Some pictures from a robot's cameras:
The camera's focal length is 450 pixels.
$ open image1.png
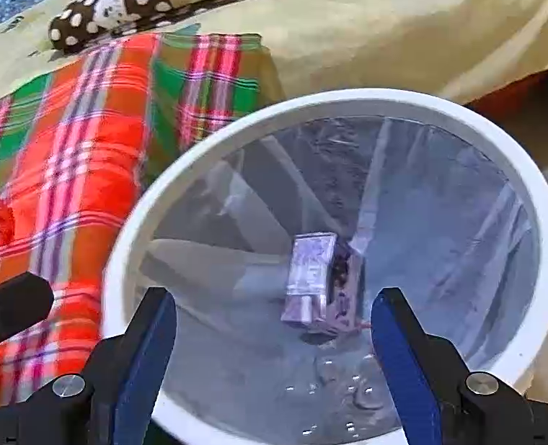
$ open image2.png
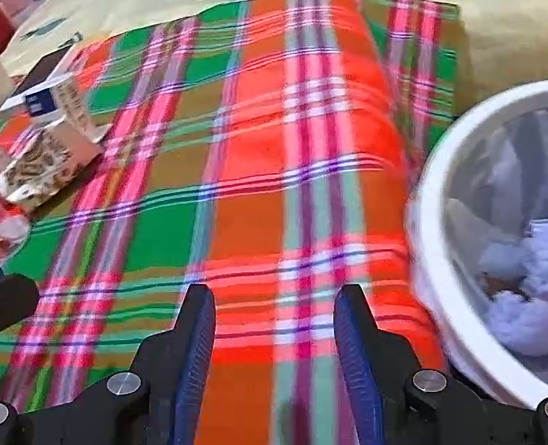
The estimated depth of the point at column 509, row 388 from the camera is 0.147 m.
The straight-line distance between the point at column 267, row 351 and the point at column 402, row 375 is 0.110 m.
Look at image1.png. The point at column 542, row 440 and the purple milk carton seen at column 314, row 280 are 0.264 m apart.
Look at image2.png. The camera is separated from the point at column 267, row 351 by 0.188 m.
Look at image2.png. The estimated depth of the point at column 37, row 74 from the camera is 0.503 m.
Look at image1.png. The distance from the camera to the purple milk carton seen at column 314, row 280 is 0.328 m.
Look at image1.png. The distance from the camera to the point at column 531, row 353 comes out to 0.149 m.
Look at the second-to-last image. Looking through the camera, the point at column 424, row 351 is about 0.090 m away.
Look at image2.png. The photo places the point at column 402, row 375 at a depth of 0.085 m.
